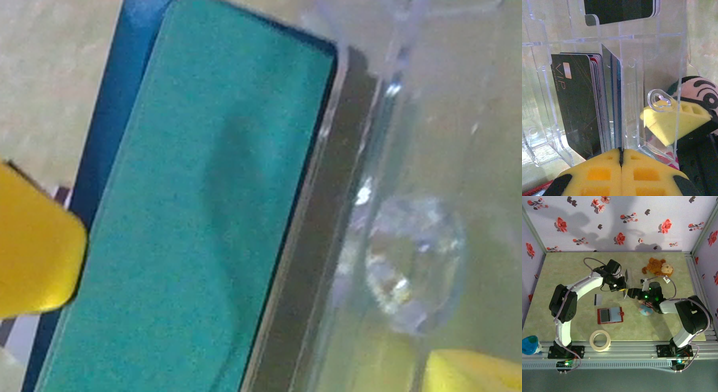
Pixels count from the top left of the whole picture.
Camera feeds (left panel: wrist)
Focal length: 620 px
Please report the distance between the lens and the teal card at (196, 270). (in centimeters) 11.5 cm
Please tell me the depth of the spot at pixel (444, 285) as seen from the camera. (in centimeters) 17.3 cm
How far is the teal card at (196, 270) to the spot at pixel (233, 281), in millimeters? 8 mm
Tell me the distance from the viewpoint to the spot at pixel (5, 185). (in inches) 3.6 in
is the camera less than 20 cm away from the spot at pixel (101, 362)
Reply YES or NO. YES
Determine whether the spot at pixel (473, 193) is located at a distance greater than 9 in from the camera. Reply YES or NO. NO
